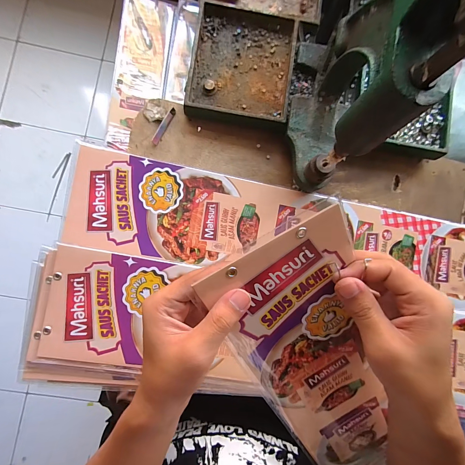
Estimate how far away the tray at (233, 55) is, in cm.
35.4
